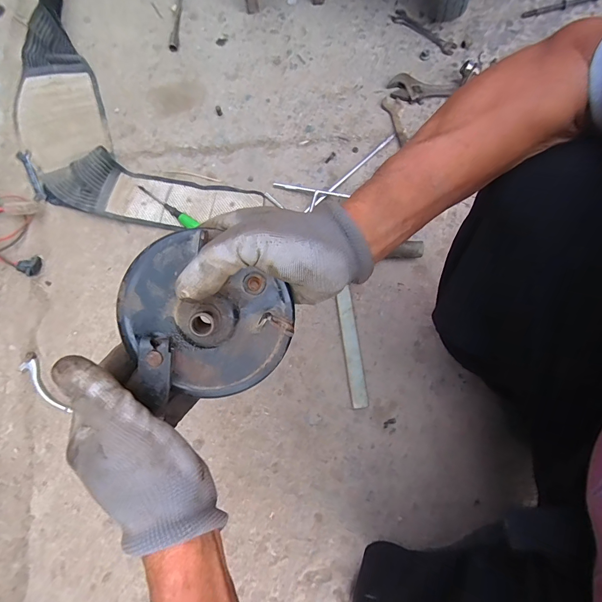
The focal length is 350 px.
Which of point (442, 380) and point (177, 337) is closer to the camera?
point (177, 337)

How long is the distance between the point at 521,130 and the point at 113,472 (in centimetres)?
34.5

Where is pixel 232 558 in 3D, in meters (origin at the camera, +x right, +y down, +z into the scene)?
(-0.104, 0.391, 0.543)

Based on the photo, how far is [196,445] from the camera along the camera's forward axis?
1.915 feet

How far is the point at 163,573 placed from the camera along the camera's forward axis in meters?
0.200

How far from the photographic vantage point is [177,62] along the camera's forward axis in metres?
0.828

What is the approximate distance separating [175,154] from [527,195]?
68.6 centimetres

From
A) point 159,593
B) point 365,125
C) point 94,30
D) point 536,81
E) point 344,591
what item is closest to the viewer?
point 159,593

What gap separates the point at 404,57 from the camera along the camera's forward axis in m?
0.827

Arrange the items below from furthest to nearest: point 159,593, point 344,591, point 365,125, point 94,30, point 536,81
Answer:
point 94,30
point 365,125
point 344,591
point 536,81
point 159,593

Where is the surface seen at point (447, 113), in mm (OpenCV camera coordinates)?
(112, -143, 264)

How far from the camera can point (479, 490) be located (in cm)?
56.8

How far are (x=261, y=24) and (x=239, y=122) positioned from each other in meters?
0.301

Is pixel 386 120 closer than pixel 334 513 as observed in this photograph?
No

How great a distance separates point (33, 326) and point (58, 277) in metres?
0.100

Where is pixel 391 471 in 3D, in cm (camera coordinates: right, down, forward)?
(14.7, 27.6, 57.4)

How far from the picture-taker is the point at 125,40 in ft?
2.762

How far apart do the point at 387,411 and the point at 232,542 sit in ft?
1.039

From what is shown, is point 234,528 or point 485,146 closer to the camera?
point 485,146

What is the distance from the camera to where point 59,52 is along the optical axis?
2.563ft

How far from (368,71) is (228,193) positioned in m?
0.460

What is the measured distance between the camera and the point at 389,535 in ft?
1.795

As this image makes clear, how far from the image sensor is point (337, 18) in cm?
86.4
